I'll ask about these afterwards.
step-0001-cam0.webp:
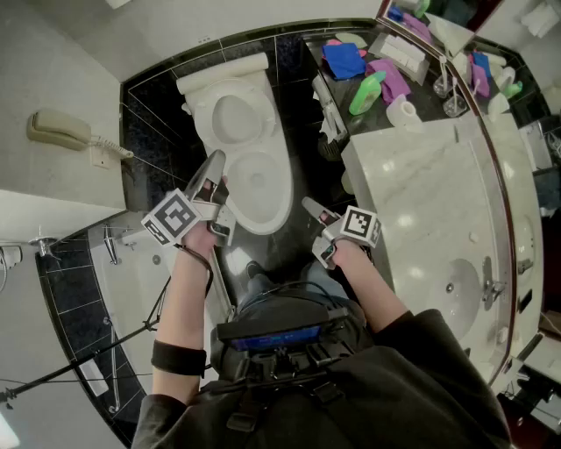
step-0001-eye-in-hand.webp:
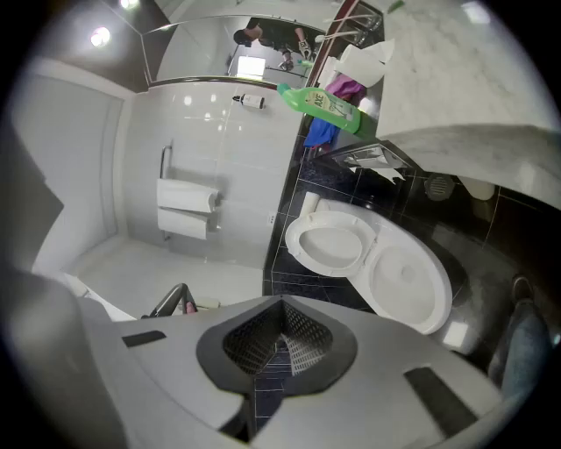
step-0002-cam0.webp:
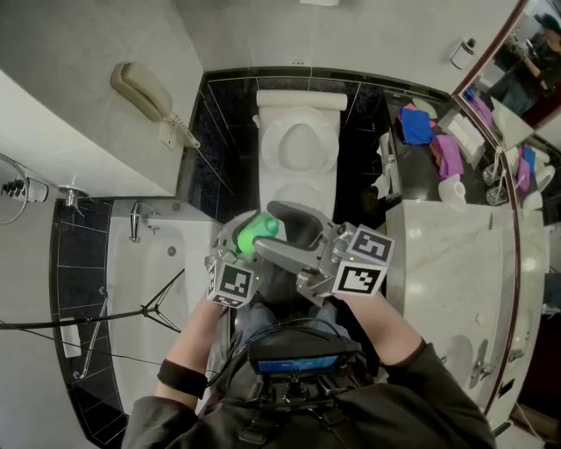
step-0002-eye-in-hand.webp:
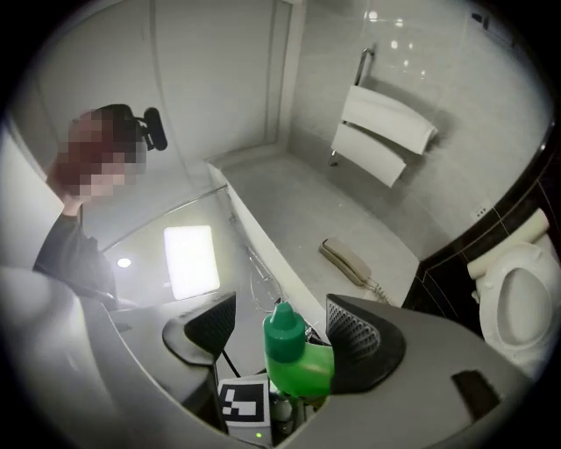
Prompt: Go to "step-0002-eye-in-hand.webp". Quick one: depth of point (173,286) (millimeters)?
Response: 582

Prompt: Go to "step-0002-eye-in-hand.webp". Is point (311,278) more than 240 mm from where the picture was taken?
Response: yes

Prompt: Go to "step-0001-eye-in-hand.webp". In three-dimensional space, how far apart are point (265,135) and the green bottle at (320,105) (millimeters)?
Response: 483

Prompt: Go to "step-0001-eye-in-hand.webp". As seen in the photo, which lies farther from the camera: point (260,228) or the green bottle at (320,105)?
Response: point (260,228)

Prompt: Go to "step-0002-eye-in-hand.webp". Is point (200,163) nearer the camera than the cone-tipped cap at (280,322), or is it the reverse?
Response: cone-tipped cap at (280,322)

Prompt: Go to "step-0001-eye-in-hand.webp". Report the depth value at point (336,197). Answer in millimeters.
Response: 816

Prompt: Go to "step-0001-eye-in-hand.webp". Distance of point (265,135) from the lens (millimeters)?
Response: 648

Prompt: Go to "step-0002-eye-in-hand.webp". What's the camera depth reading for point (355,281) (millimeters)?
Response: 433

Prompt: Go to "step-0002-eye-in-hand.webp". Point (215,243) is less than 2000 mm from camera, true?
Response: yes

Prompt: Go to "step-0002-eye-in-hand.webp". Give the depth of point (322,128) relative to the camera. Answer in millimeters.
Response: 678

